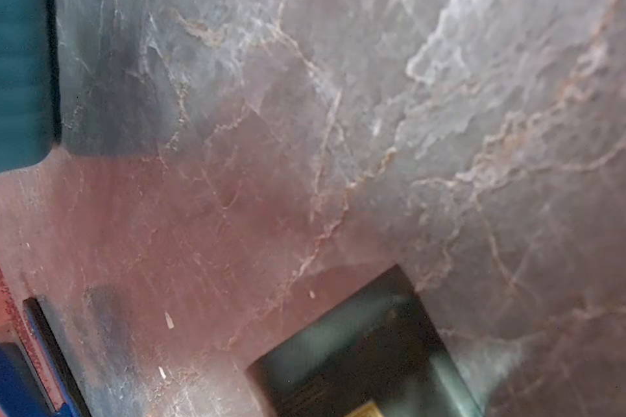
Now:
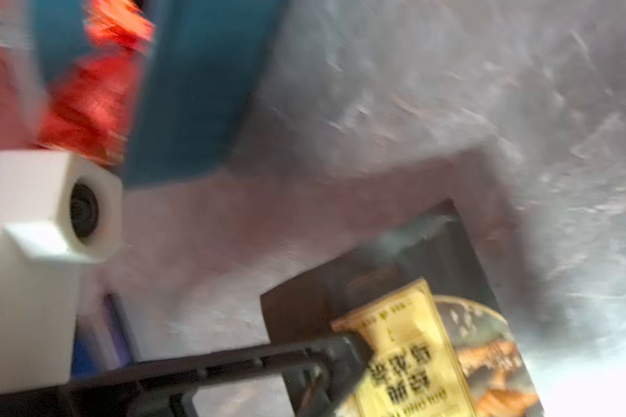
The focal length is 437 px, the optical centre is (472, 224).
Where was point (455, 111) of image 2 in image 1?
[246, 25]
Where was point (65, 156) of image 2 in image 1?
moved
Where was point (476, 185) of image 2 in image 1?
[293, 150]
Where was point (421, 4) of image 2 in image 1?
out of view
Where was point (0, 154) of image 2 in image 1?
out of view
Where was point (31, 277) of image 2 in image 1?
out of view
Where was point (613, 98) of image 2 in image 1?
out of view
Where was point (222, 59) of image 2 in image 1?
out of view
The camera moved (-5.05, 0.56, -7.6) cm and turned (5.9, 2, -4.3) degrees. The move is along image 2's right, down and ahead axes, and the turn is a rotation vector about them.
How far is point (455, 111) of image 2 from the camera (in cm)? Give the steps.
Same point in image 1: (246, 25)
Lens distortion: small, but non-square pixels can throw off triangulation
Depth by eye ≈ 18.9 cm
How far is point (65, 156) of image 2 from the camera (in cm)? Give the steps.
Same point in image 1: it moved, so can't triangulate
Depth by eye ≈ 13.9 cm
